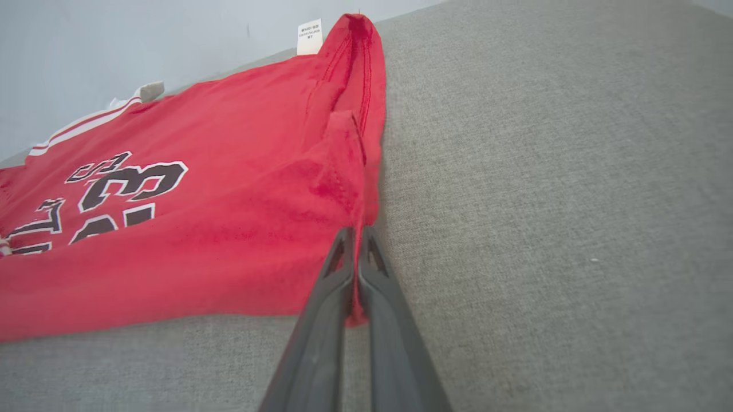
[request] what is distance of the spot at pixel (226,349) to the camera
Answer in centimeters.
[reply] 12.7 cm
[request] Point to the garment. If it isn't there, say 'missing'.
[reply] (200,229)
[request] Please compare the spot at pixel (82,15) and the spot at pixel (141,201) and say which is nearer to the camera.
[reply] the spot at pixel (141,201)
